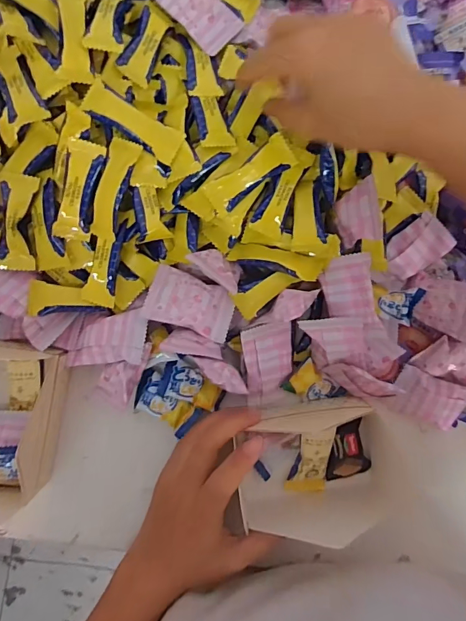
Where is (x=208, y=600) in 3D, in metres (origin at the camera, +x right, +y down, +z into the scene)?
(-0.016, 0.191, 0.288)

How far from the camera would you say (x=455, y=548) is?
0.364 m

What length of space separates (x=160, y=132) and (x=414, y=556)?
15.41 inches

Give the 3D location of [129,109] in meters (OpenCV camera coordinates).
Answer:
(-0.070, -0.137, 0.276)

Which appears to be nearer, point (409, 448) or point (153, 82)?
point (153, 82)

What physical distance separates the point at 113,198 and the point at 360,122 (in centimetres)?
16.6

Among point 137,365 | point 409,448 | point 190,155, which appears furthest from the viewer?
point 409,448

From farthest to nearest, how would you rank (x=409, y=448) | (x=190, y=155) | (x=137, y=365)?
(x=409, y=448) → (x=137, y=365) → (x=190, y=155)

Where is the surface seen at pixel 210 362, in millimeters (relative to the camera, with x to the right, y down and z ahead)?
(-16, 37, 308)

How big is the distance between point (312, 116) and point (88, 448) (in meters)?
0.297

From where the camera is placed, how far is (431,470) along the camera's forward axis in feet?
1.183

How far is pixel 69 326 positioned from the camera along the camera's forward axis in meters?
0.328

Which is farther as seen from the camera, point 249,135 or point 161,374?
point 161,374

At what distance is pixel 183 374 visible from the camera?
33.5 cm

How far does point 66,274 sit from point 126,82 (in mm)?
145

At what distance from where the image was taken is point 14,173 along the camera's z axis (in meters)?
0.290

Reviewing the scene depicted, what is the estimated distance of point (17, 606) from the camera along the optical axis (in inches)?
41.45

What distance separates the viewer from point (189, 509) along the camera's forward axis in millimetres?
293

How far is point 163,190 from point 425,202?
0.645ft

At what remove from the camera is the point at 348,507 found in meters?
0.346

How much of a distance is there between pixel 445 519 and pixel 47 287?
1.236 ft

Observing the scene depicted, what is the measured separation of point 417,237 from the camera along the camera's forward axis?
0.300 metres

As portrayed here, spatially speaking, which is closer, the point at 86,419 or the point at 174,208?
the point at 174,208
